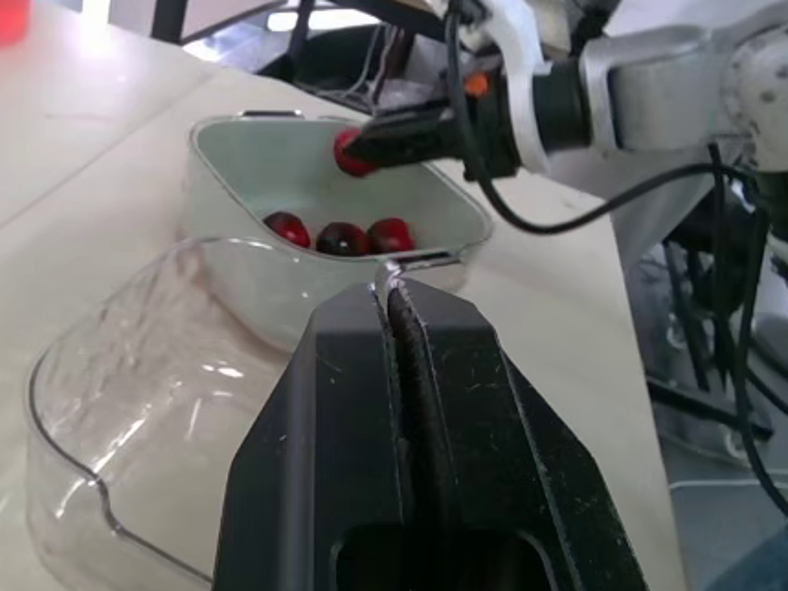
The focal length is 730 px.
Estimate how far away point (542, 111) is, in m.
0.351
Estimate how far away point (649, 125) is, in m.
0.338
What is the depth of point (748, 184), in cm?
34.6
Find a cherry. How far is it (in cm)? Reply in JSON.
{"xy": [289, 219], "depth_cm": 38.5}
